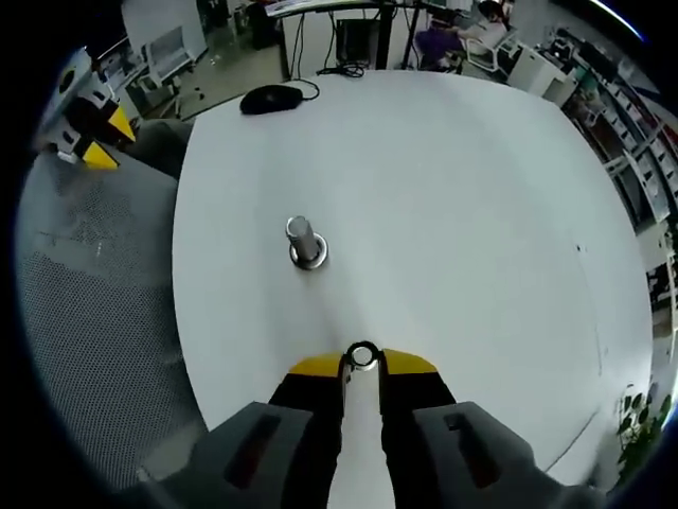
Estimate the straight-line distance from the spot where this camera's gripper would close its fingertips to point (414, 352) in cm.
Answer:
8.8

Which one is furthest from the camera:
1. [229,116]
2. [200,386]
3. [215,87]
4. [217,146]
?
[215,87]

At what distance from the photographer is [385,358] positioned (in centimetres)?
9.4

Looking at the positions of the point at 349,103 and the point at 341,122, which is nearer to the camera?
the point at 341,122

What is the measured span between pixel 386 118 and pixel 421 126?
5.6 cm

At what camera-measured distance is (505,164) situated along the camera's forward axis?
11.12 inches

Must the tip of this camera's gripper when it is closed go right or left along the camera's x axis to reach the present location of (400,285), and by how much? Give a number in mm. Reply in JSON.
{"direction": "right", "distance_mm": 35}

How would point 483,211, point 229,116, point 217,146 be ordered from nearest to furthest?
point 483,211
point 217,146
point 229,116

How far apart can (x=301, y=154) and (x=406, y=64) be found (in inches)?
69.26

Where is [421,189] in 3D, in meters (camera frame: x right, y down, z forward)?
(0.081, -0.077, 0.253)

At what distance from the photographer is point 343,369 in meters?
0.09

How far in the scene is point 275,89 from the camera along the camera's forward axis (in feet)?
0.93

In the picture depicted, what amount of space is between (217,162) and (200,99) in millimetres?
2896

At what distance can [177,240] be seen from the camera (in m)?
0.22

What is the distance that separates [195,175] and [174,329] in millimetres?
218

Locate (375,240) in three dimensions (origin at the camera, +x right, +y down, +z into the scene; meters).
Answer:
(0.023, -0.014, 0.229)

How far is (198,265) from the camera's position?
21.2 centimetres

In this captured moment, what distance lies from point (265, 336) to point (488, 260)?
25.4cm

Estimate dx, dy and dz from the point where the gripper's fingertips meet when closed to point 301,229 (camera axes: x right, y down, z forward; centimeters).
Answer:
(-4.8, -7.2, 2.8)

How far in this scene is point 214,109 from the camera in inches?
12.48

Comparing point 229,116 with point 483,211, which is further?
point 229,116

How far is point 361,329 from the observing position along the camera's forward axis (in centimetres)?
19.9

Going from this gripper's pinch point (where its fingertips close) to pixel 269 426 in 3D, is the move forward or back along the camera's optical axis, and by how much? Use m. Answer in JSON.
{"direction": "back", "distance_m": 0.082}

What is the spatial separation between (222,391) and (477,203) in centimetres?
36.9

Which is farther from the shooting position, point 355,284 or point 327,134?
point 327,134

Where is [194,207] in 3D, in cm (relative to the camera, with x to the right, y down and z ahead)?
(-21.2, -6.1, 23.8)

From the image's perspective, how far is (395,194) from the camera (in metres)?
0.25
